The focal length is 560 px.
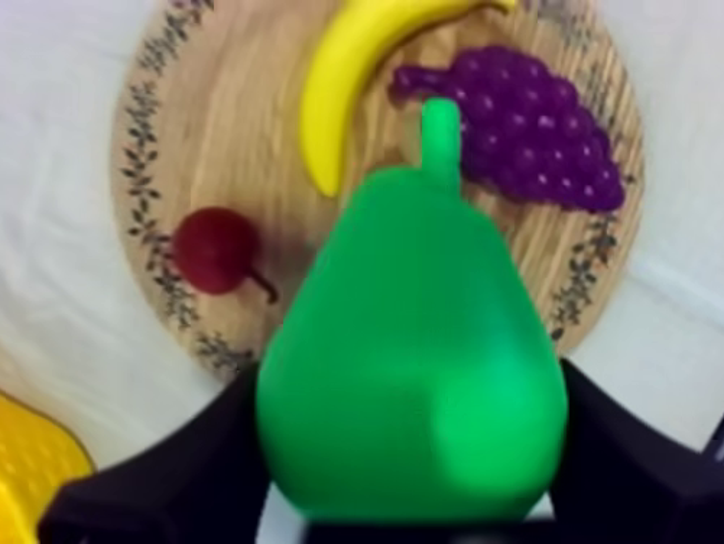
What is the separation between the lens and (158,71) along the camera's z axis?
331 mm

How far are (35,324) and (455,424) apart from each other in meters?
0.41

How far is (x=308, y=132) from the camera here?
0.984ft

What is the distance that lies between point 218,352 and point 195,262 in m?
0.08

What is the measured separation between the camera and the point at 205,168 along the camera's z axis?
1.140ft

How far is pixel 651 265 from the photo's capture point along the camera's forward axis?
324mm

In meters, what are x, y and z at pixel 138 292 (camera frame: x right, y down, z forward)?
(-0.158, 0.014, 0.371)

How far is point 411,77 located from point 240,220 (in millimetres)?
127

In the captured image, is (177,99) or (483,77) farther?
(177,99)

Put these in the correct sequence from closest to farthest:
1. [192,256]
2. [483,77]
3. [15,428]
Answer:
[483,77] < [192,256] < [15,428]

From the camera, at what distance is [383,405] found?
9.4cm

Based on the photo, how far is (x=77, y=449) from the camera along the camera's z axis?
39.6 cm

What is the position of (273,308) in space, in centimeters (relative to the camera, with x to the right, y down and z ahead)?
(-5.7, 2.4, 35.8)

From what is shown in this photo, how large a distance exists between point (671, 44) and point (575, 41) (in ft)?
0.23

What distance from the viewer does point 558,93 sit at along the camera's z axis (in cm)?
26.6

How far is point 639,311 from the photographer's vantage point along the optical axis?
33.0 centimetres

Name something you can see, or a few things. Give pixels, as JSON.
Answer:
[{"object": "glossy green toy pear", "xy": [412, 347]}]

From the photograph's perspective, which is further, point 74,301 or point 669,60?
point 74,301
